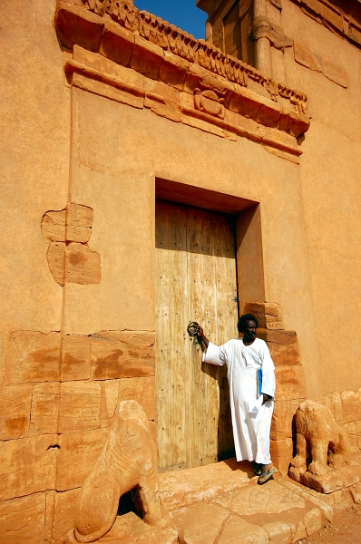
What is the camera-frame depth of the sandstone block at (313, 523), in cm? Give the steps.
Edge pixels: (312, 508), (312, 534)
Actual size across the view: about 19.6 cm
Size in the image = 534 - 508 = 26 px
Focal length: about 360 px
Depth = focal length * actual size / size in the image = 360 * 19.6 / 26 = 271.4 cm
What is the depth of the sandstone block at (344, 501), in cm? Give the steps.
Edge pixels: (333, 506), (354, 501)
Actual size across the view: about 18.4 cm
Size in the image = sqrt((354 - 333)^2 + (506 - 501)^2) = 22 px
Depth = focal length * actual size / size in the image = 360 * 18.4 / 22 = 301.1 cm
